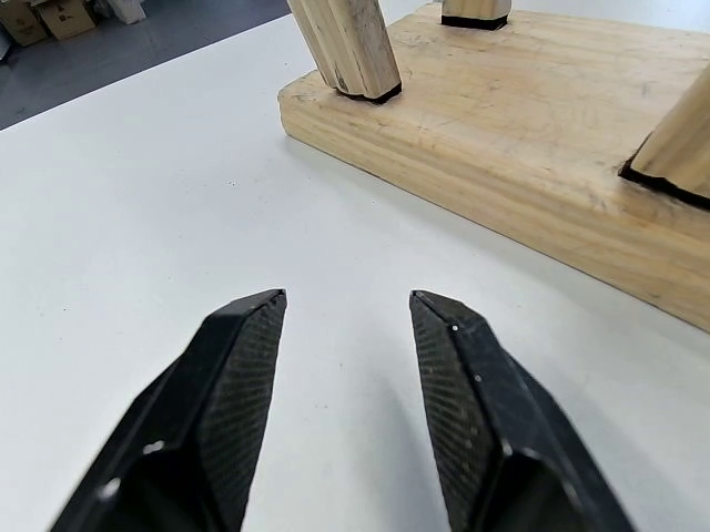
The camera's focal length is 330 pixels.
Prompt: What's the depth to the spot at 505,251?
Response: about 136 mm

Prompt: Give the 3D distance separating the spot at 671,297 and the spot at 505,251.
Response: about 53 mm

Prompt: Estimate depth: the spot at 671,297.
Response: about 107 mm

